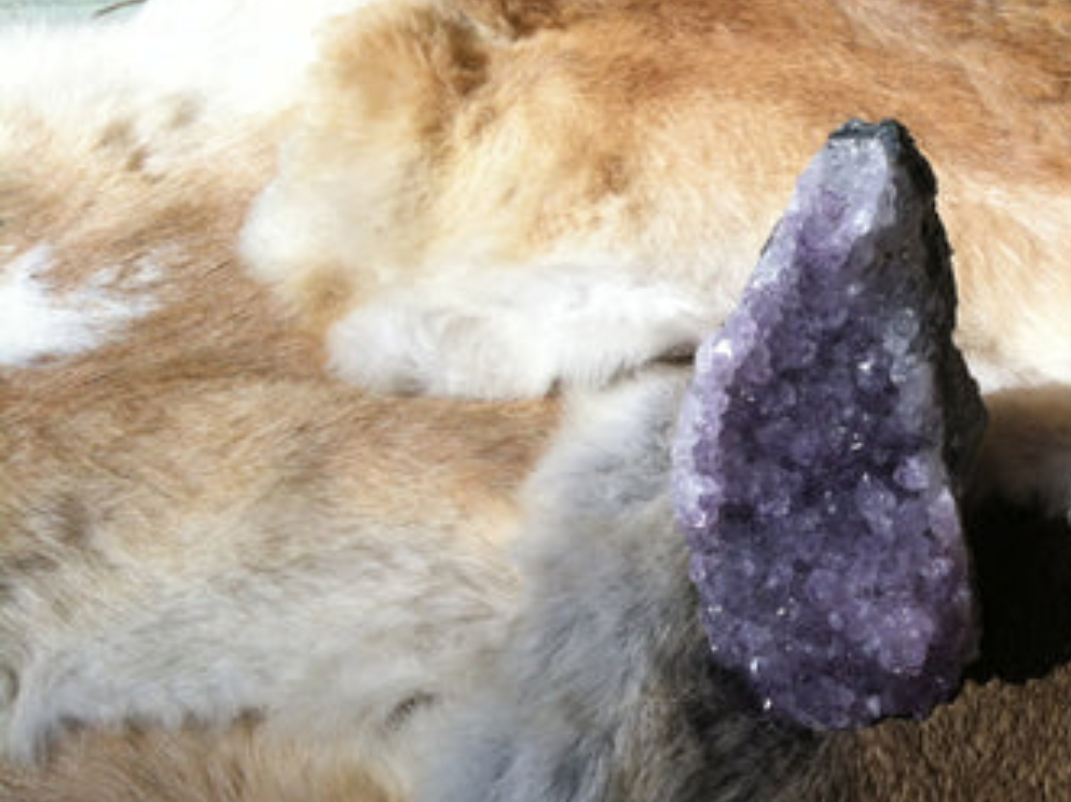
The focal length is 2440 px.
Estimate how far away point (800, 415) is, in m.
0.42
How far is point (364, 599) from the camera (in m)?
0.46
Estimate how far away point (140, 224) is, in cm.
50.7
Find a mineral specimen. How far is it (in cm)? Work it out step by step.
Location: (836, 447)
Opposite edges: (823, 726), (855, 124)
Apparent size = √((855 − 823)² + (726 − 124)²) = 603 px
True size ≈ 10.5 cm
Distance from the camera = focal length × true size / apparent size = 2440 × 10.5 / 603 = 42.5 cm
